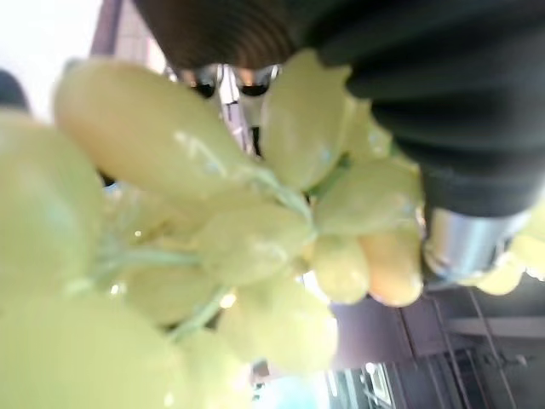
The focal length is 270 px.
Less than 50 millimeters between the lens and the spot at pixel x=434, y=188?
no
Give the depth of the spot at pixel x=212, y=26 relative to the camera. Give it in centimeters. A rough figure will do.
~7 centimeters
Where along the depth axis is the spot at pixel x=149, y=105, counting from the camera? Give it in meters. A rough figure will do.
~0.06 meters
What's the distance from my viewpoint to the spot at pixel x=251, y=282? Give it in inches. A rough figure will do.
~3 inches
